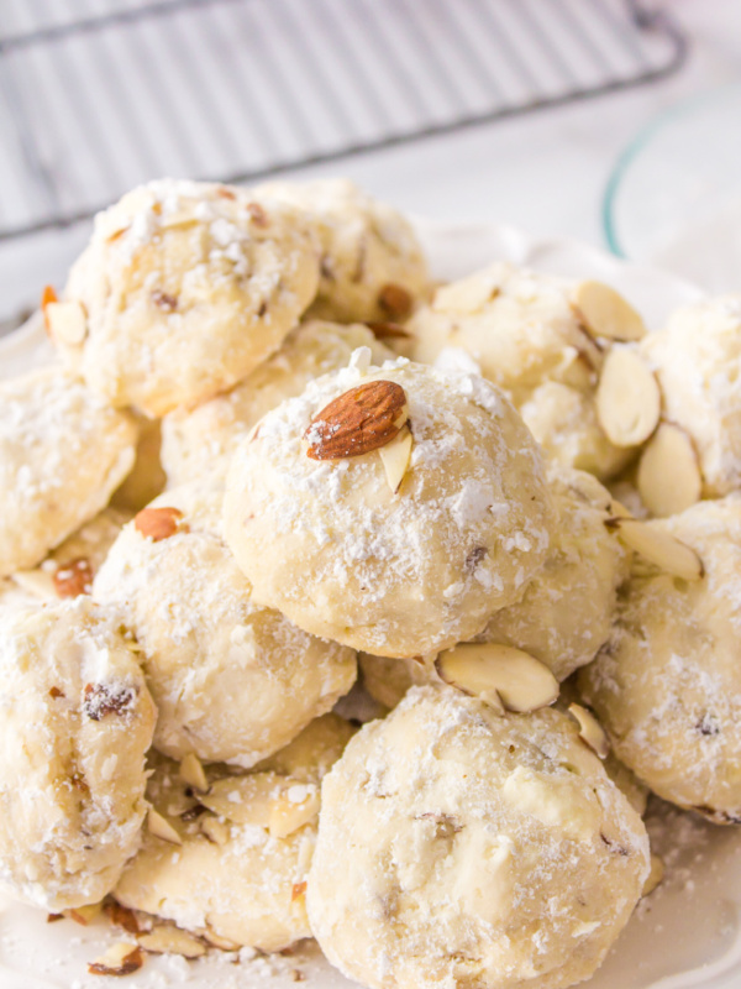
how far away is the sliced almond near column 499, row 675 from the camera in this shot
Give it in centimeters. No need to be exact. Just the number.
23
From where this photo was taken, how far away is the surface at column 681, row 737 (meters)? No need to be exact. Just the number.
0.24
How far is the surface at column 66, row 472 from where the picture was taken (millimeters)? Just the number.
268
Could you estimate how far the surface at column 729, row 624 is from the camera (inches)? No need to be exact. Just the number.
9
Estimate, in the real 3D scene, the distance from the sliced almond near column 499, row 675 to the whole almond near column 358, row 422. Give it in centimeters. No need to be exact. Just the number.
5
